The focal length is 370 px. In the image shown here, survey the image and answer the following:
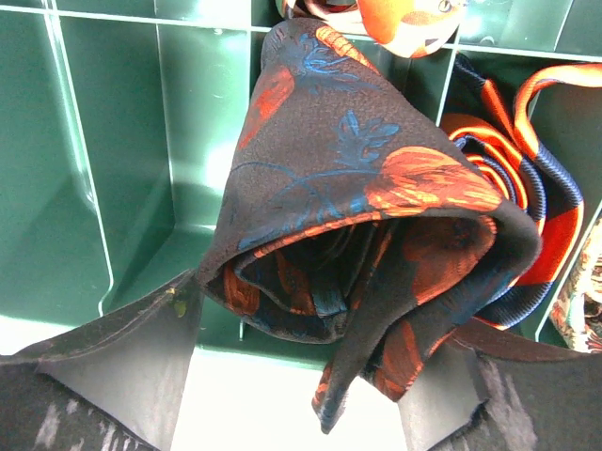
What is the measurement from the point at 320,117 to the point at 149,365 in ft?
0.260

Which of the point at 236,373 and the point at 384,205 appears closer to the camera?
the point at 384,205

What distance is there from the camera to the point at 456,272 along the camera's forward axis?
0.279 feet

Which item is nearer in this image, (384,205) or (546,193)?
(384,205)

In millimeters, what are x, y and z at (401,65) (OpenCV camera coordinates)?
(45, -75, 169)

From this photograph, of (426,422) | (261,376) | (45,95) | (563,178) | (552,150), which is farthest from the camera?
(261,376)

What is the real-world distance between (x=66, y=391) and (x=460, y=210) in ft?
0.257

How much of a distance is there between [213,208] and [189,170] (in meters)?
0.025

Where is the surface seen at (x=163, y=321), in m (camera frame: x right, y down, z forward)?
(-0.041, 0.028, 0.107)

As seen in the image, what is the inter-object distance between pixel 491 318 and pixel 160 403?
0.421 feet

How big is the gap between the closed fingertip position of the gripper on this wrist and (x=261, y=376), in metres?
0.160

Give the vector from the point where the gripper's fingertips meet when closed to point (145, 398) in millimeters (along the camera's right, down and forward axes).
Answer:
(-35, 25, -54)

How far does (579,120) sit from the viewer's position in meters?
0.134

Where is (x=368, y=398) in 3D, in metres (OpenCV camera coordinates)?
(0.049, 0.130, 0.278)

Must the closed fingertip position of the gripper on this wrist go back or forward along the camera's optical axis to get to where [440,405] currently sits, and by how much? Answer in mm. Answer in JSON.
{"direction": "back", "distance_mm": 66}

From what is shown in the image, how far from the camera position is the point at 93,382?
0.072 metres

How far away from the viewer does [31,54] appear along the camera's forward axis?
174 millimetres

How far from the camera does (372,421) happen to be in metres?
0.290

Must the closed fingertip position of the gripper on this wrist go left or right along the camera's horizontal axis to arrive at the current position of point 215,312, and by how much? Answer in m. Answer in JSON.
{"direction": "left", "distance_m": 0.036}

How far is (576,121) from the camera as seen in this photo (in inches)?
5.36

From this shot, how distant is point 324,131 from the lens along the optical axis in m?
0.091

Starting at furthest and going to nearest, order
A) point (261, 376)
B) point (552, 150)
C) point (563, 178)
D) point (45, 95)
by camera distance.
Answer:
point (261, 376)
point (45, 95)
point (552, 150)
point (563, 178)

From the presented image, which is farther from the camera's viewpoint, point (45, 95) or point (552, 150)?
point (45, 95)

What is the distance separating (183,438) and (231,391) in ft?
0.283

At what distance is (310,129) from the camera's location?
0.304 ft

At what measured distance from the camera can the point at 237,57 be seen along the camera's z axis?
0.572 feet
